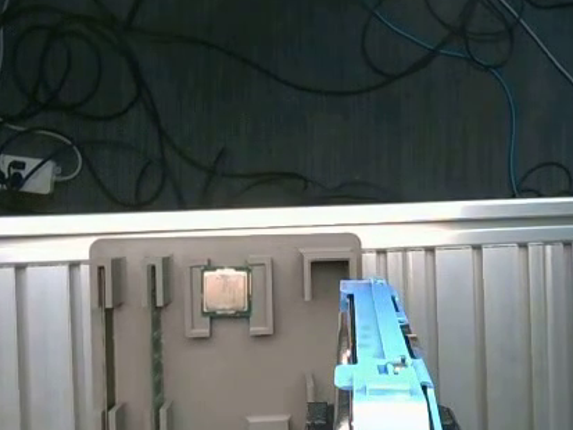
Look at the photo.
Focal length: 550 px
depth of the beige fixture plate at (x=224, y=407):
428 mm
point (x=415, y=139) z-depth:
1265 mm
point (x=502, y=178) depth estimate:
1259 mm
direct distance point (x=415, y=139)–the beige fixture plate at (x=224, y=407):
964 mm
depth reading for point (x=126, y=189):
1270 mm
est. distance point (x=106, y=224) to point (x=269, y=293):
137 mm
